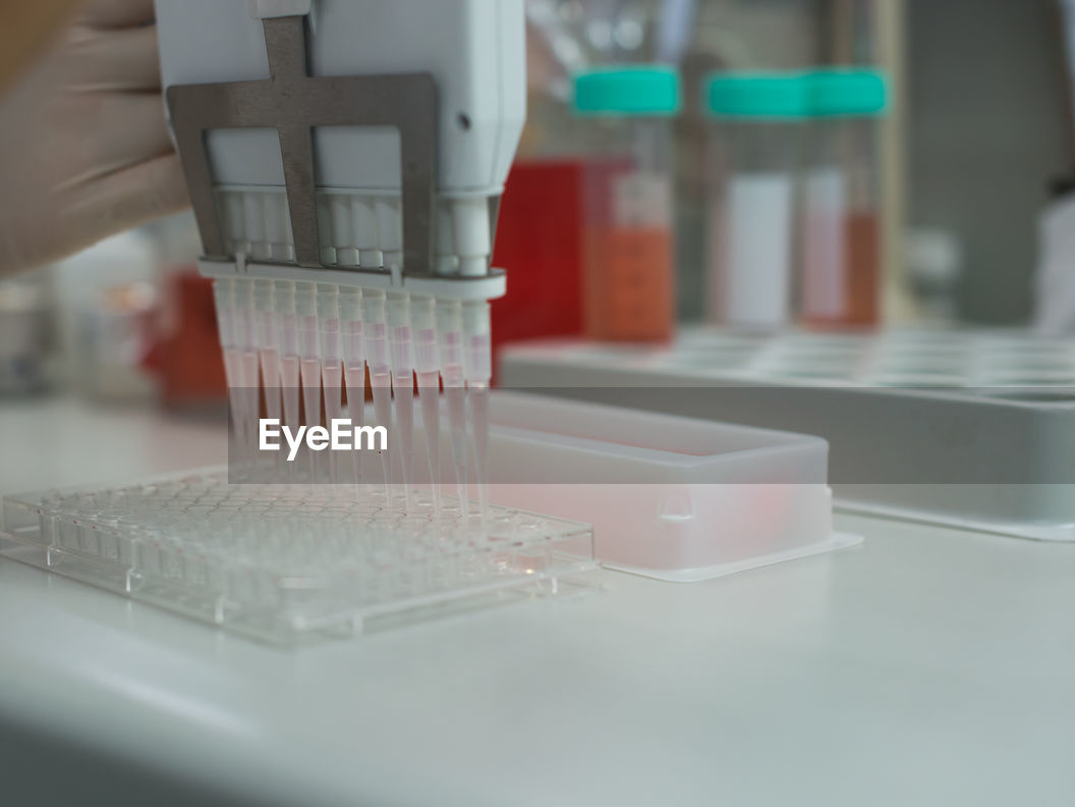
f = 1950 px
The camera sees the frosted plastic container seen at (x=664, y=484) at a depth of 47.6cm.
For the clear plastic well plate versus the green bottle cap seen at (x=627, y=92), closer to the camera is the clear plastic well plate.
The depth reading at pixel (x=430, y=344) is 46.0cm.
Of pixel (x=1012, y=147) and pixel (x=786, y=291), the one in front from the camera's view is pixel (x=786, y=291).
